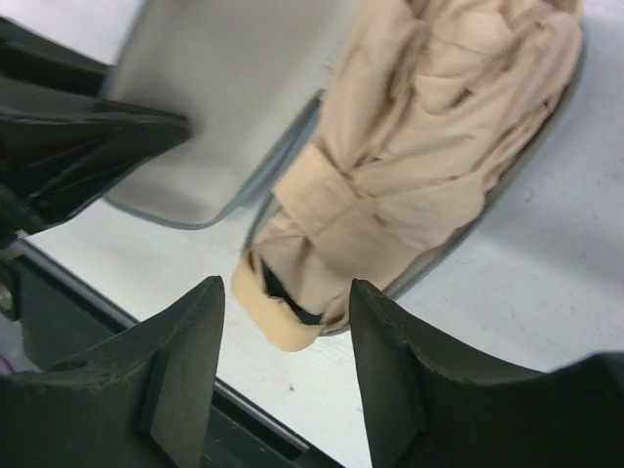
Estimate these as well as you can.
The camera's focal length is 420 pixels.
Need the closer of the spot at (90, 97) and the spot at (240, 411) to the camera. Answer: The spot at (90, 97).
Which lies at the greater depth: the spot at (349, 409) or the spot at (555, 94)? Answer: The spot at (349, 409).
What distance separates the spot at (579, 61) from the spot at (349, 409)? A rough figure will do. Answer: About 9 in.
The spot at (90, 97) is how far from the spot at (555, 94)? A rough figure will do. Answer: About 7 in.
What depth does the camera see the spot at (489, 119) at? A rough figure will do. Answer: About 5 in.
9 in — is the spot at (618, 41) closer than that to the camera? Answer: Yes.
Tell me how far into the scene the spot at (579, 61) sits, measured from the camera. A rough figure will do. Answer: About 6 in.
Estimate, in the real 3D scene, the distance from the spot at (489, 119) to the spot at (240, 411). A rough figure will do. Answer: About 11 in.
